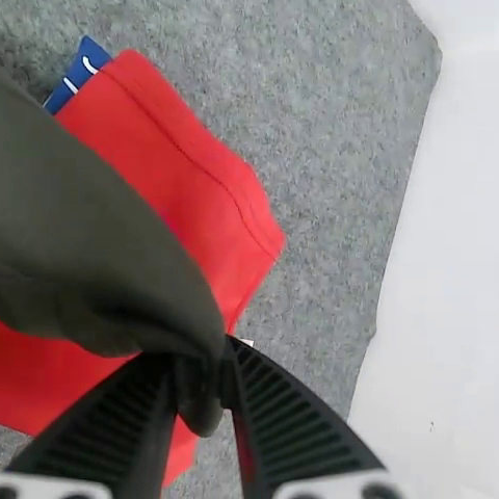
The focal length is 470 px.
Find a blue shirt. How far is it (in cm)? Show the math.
Pixel: (76, 72)
Opposite edges: (51, 93), (99, 45)
Apparent size = sqrt((99 - 51)^2 + (93 - 45)^2) = 68 px
Actual size ≈ 3.4 cm
Depth = focal length * actual size / apparent size = 470 * 3.4 / 68 = 23.5 cm
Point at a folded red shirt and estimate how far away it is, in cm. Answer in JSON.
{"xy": [175, 208], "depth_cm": 23.3}
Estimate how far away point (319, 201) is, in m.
0.372
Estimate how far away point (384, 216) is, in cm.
44.1
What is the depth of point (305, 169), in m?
0.356
